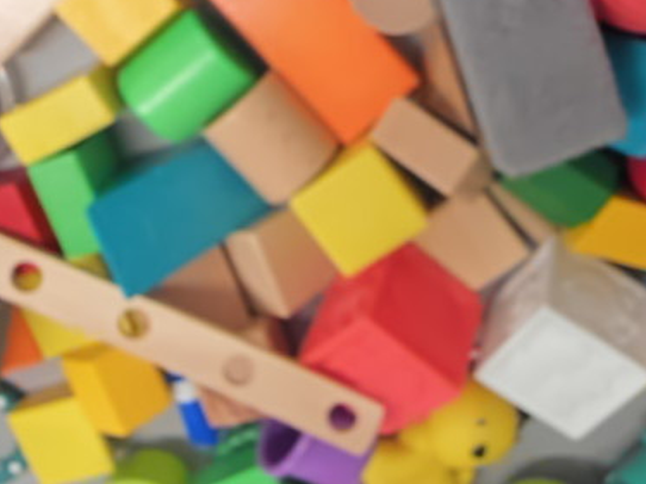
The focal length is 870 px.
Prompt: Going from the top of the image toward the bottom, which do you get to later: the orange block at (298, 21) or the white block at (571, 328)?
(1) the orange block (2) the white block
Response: (2) the white block

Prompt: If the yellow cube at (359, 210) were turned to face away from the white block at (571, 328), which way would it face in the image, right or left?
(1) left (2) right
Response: (1) left

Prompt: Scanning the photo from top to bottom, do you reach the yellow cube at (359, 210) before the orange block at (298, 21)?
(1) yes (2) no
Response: (2) no

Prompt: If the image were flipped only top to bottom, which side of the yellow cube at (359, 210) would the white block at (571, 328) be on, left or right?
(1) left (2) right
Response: (2) right

